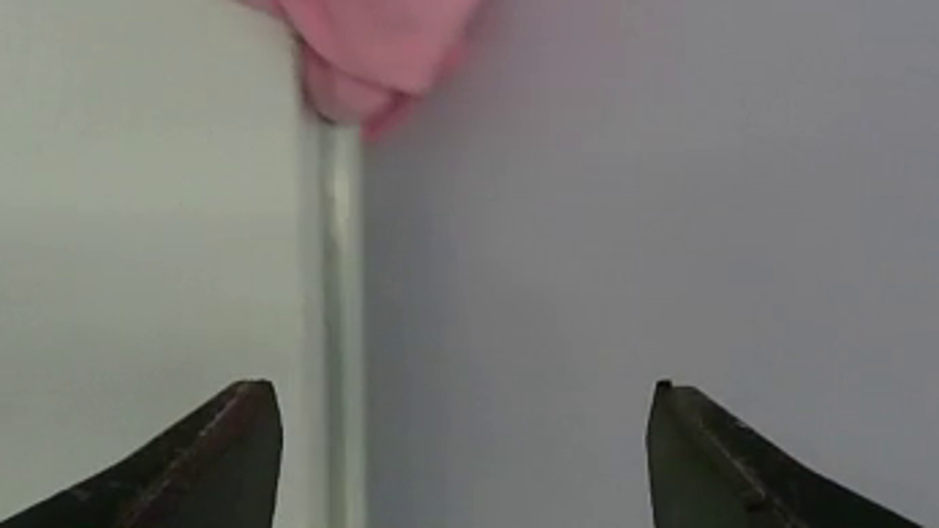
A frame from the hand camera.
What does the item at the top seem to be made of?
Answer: It seems to be made of soft fabric.
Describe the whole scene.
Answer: A pale surface on the left meets a plain grey area on the right, with a light strip running along the border between them. A crumpled pink cloth lies over the border at the top. Two dark gripper fingers reach in from the bottom corners.
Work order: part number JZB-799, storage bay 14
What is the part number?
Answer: The part number is JZB-799.
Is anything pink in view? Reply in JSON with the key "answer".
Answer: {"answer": "yes"}
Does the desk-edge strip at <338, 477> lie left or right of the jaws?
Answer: left
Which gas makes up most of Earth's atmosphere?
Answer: Nitrogen
